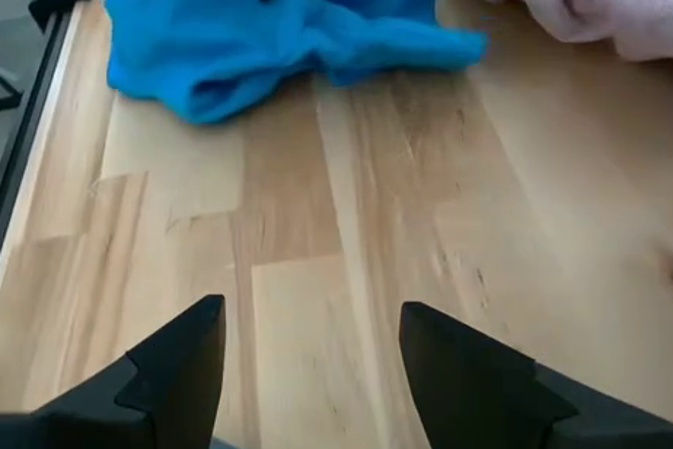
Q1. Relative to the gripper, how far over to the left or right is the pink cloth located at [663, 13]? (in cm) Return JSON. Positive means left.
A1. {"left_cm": -14.9}

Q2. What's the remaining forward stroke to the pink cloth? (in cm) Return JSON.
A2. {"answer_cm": 11.5}

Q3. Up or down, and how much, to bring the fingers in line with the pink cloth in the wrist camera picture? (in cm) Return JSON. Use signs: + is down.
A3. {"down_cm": -7.4}

